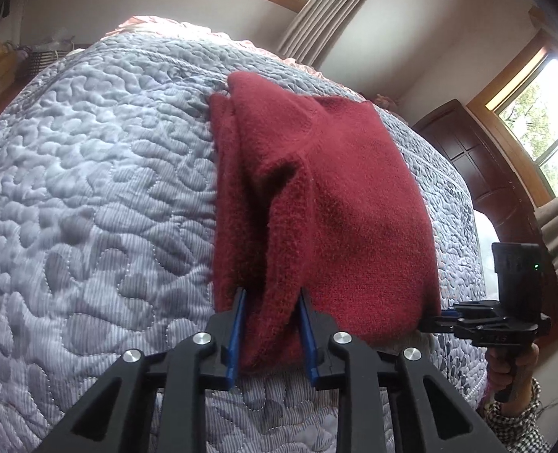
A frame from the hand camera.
Operator: What's the z-distance of the point at x=201, y=302 from the camera? Answer in millimeters. Return JSON.
Robot: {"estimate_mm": 111}
Operator: Tell me the distance between the camera and the point at x=351, y=290. Answer in millimeters. Return JSON.
Robot: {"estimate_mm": 139}
Operator: Not the pixel distance, the real one: how far is the point at x=228, y=119 from the point at x=387, y=165? Answer in millimeters. Return JSON.
Robot: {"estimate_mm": 161}
Operator: Of the point at x=228, y=119 and the point at x=375, y=103, which is a longer way from the camera? Return JSON.
Robot: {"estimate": "point at x=375, y=103"}
Operator: Which has the larger distance to the camera, the point at x=261, y=397 or the point at x=387, y=165? Return JSON.
Robot: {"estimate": "point at x=387, y=165"}
Operator: Let me know the depth of the point at x=289, y=420. Answer in millimeters. Return JSON.
Robot: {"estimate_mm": 105}
